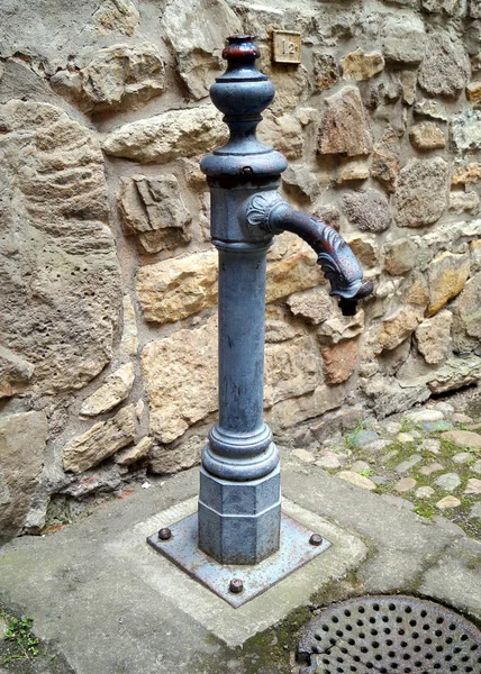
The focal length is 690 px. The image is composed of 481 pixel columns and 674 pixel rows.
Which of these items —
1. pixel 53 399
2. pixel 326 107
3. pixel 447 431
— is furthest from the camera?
pixel 447 431

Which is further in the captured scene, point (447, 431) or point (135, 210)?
point (447, 431)

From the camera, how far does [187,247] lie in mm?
1844

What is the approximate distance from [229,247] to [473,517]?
124 cm

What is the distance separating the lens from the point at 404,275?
2543mm

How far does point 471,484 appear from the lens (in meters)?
2.22

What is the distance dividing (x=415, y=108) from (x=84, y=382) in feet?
4.96

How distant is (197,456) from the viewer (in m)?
2.00

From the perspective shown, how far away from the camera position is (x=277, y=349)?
2182 mm

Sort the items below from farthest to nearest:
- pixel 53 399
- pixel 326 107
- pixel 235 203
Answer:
pixel 326 107
pixel 53 399
pixel 235 203

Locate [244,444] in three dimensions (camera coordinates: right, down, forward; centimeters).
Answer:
(1, 23, 145)

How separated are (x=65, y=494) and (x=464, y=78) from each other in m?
2.00

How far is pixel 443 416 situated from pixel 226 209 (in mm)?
1712

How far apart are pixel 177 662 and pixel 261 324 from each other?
655 mm

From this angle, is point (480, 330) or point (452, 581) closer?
point (452, 581)

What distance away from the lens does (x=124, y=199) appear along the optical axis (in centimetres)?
167

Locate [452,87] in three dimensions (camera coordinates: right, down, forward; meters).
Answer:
(0.76, -0.89, 2.46)

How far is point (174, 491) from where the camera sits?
72.4 inches

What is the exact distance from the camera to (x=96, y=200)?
1600 mm

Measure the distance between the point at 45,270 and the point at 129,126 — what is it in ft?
1.31

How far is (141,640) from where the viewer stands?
130 cm

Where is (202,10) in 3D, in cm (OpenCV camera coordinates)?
(-9, -81, 171)

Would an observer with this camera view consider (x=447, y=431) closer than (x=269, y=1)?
No
